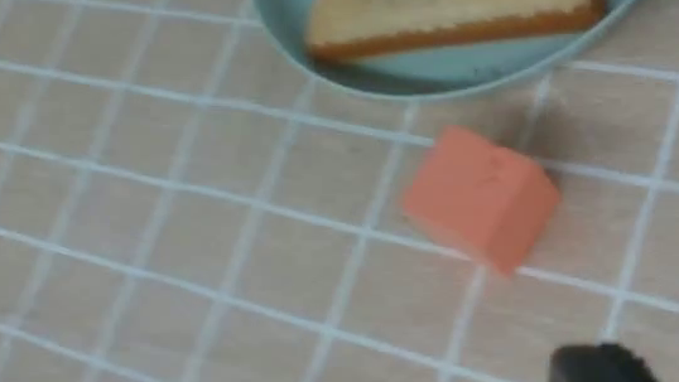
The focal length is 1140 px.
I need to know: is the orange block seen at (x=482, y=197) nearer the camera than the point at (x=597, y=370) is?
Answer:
No.
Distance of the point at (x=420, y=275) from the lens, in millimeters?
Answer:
421 millimeters.
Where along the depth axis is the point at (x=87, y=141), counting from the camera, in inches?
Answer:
20.2 inches.
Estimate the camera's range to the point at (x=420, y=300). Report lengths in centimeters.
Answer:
41.7 centimeters.
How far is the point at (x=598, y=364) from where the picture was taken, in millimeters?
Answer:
107 millimeters.
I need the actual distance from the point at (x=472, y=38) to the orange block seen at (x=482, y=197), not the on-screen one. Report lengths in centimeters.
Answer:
8.2 centimeters.
